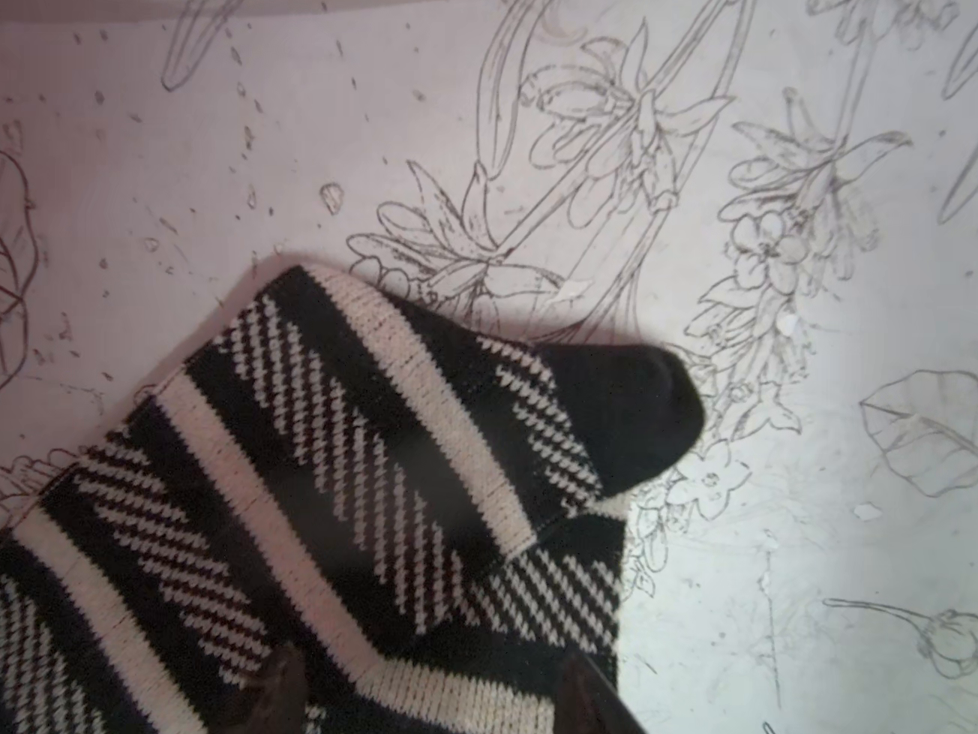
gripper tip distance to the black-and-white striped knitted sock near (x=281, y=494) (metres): 0.046
